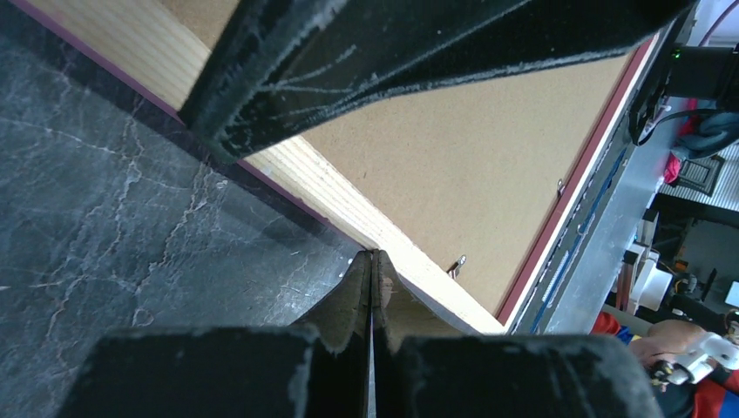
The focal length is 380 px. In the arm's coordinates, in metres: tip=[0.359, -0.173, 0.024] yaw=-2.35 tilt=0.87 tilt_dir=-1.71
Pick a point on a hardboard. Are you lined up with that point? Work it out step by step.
Hardboard: at (457, 154)
Where the gripper would land if lowered straight down: (343, 242)
Error right in the image ≈ 0.074 m
Error up in the image ≈ 0.024 m
Image right, in the arm's axes = (cos(yaw), sin(yaw)) = (cos(-2.35), sin(-2.35)) = (-0.703, -0.711)
Image up, in the arm's axes = (-sin(yaw), cos(yaw)) = (0.711, -0.703)
Move = error right * image right + error up * image up = 0.074 * (-0.703, -0.711) + 0.024 * (0.711, -0.703) = (-0.035, -0.069) m
Target = tip + move = (0.359, -0.173) + (-0.035, -0.069) = (0.324, -0.242) m
Distance to move = sqrt((-0.035)^2 + (-0.069)^2) = 0.077 m
Lined up (within 0.02 m)? 0.077 >= 0.02, so no
